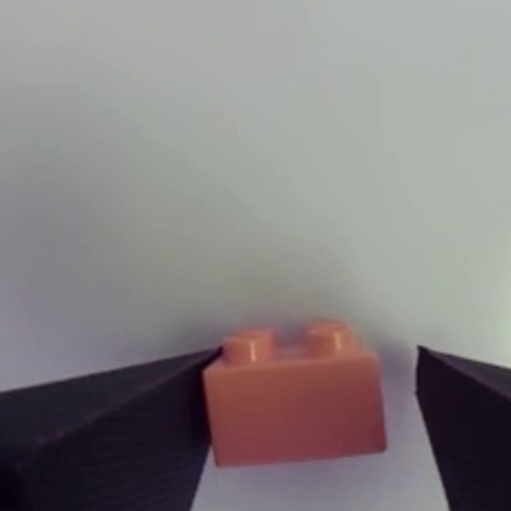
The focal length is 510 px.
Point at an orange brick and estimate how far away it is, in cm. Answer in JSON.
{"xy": [297, 400], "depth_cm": 9.8}
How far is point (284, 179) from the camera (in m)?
0.121
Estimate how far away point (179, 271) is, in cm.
11.8
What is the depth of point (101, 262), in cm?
11.7
